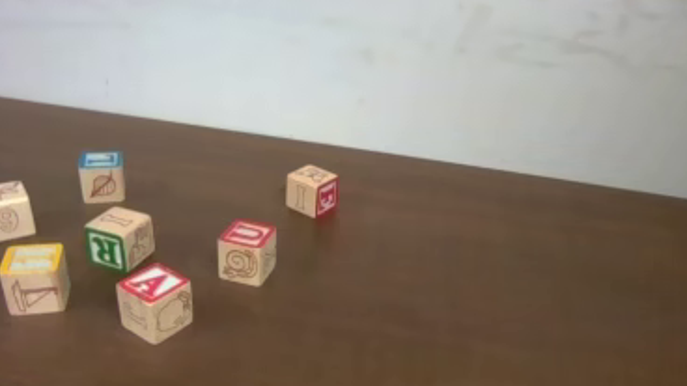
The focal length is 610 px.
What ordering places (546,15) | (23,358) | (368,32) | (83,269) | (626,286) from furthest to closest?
(368,32) > (546,15) > (626,286) > (83,269) > (23,358)

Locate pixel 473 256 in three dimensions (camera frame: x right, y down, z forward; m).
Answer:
(0.102, 0.050, 0.467)

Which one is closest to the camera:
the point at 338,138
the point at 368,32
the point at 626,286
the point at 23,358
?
the point at 23,358

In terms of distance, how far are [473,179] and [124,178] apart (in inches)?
12.72

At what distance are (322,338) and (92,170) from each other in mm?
238

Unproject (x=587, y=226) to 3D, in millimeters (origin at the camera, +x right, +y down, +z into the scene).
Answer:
(220, 30, 529)

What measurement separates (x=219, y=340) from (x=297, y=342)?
0.046 meters

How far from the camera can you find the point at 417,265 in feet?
1.476

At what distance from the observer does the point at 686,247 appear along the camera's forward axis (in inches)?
20.14

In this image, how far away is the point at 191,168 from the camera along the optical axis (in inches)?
22.28

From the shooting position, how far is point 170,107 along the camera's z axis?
65.9 centimetres

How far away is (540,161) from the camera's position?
612 millimetres

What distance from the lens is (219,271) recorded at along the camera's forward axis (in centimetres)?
42.2

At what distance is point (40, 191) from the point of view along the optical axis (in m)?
0.507

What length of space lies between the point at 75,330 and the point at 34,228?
12.8 centimetres

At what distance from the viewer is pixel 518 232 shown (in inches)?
20.11

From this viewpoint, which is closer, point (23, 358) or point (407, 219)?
point (23, 358)

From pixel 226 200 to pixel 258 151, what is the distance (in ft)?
0.357

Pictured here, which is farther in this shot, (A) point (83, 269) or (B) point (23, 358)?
(A) point (83, 269)

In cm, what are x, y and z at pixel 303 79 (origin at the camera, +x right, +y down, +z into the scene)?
(-3.9, -11.3, 61.9)

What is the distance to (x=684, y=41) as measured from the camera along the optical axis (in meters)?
0.537

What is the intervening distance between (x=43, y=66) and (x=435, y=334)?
20.28 inches

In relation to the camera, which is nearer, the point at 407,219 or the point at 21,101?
the point at 407,219
